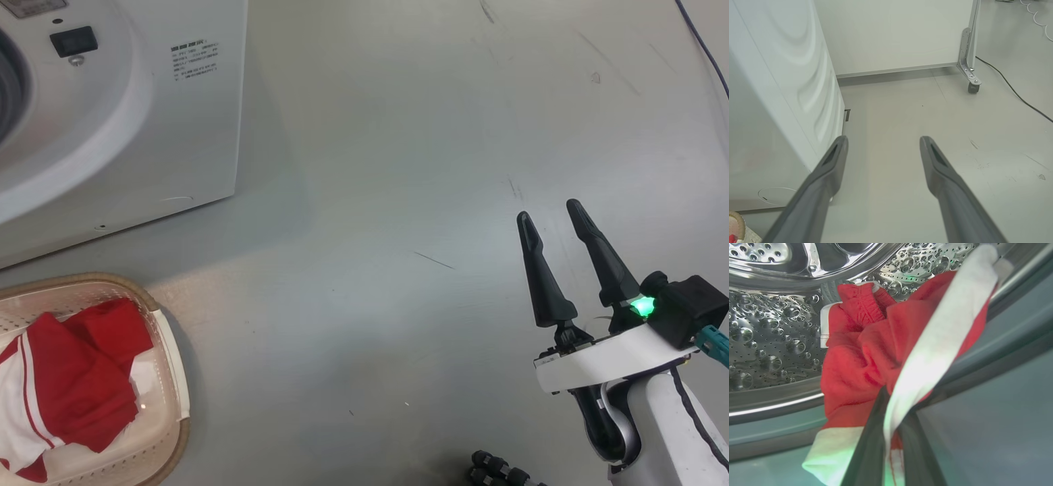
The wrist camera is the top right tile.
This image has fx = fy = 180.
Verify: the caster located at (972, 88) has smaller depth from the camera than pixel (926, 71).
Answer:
yes
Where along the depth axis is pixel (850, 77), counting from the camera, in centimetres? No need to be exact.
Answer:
The camera is 97 cm from pixel (850, 77).
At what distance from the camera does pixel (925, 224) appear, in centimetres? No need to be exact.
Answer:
Approximately 43 cm.
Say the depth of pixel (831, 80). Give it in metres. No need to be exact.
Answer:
I'd estimate 0.60 m.
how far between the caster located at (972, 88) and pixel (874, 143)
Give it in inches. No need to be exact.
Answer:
Roughly 19 in.
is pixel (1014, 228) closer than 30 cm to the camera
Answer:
no
